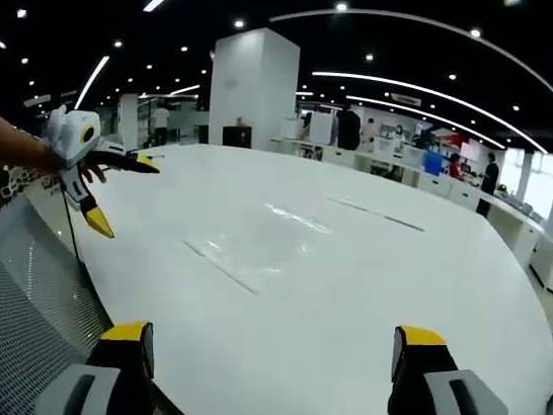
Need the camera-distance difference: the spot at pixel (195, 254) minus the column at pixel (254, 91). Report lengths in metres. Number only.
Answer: -1.89
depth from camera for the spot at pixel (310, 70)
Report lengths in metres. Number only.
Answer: 3.88
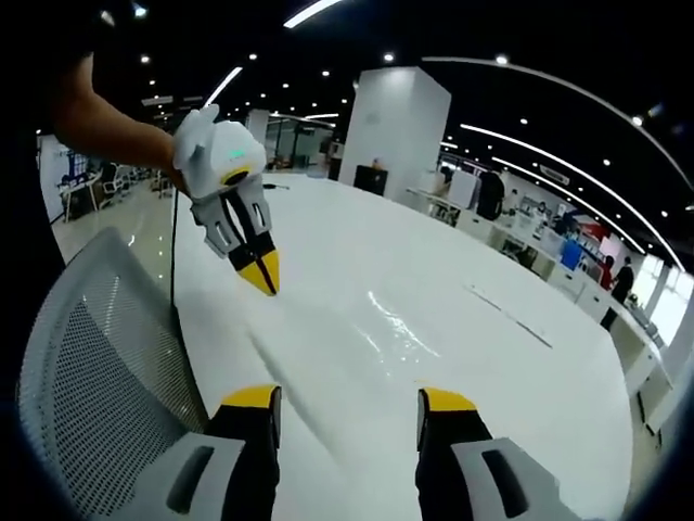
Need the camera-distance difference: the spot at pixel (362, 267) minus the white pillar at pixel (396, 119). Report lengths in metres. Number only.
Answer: -1.49
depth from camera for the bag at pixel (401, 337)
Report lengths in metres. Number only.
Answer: 0.34
